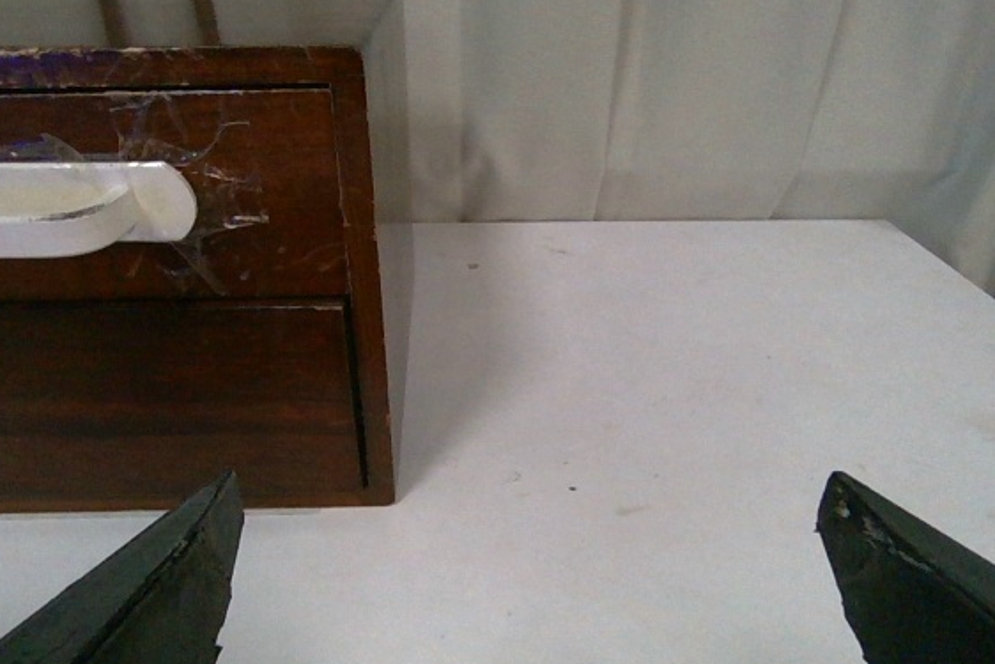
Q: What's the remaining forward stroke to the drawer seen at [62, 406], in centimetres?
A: The fingertips would draw level with the drawer seen at [62, 406] after a forward move of 17.0 cm.
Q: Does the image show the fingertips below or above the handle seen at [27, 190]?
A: In the image, the fingertips are below the handle seen at [27, 190].
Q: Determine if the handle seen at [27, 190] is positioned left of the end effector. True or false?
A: True
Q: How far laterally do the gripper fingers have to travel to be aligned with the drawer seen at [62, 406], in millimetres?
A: Taken left-right from the claw, the drawer seen at [62, 406] is located 180 mm to the left.
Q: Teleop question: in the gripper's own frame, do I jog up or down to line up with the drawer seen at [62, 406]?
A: In the tool frame, pointing straight at the drawer seen at [62, 406] requires the gripper to move down.
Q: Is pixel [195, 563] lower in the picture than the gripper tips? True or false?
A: True.
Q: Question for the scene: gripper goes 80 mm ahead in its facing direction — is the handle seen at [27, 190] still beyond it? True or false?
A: True
